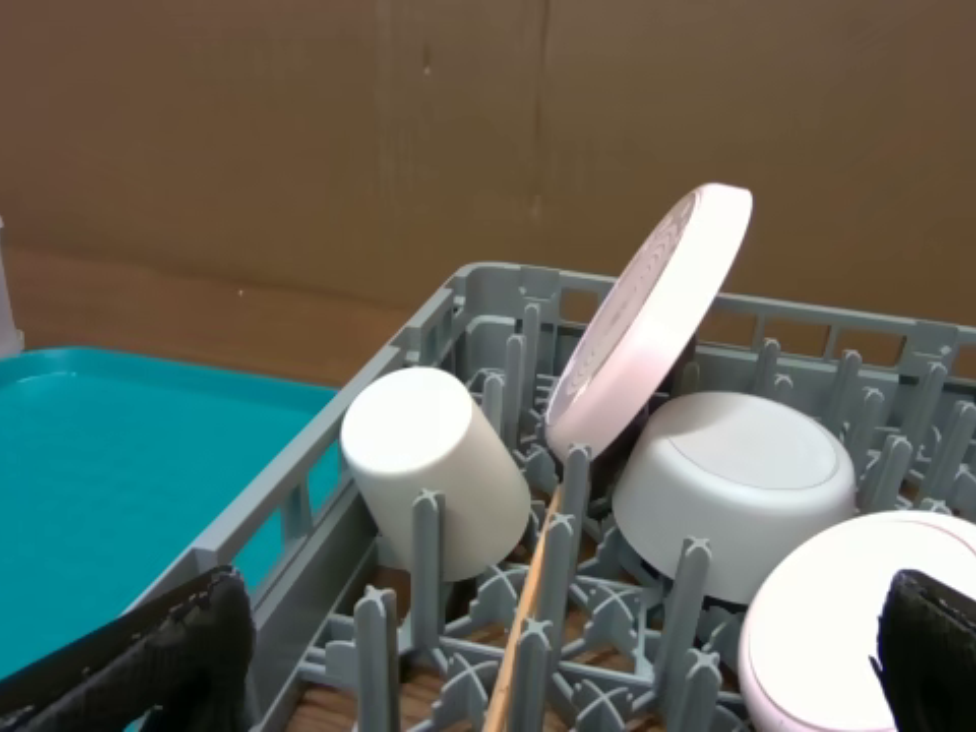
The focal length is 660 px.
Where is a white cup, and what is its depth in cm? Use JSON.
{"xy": [417, 438], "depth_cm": 26.6}
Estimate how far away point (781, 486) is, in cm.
27.8
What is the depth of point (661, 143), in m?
0.550
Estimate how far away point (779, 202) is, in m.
0.552
